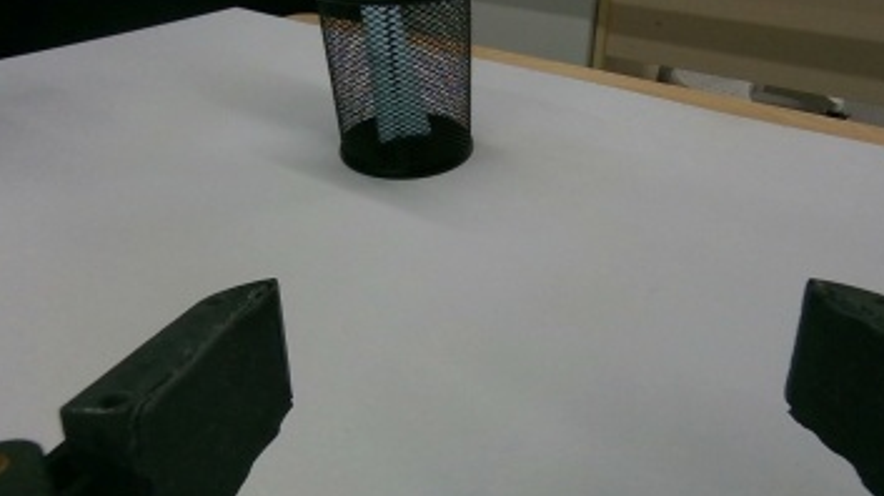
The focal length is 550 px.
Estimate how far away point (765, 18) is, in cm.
124.1
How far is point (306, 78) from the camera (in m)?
0.45
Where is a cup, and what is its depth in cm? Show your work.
Pixel: (396, 71)
Edge pixels: (329, 71), (469, 71)
Apparent size = 469 - 329 = 140 px
Real size ≈ 7.6 cm
Depth = focal length × real size / apparent size = 550 × 7.6 / 140 = 29.9 cm
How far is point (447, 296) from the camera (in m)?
0.23
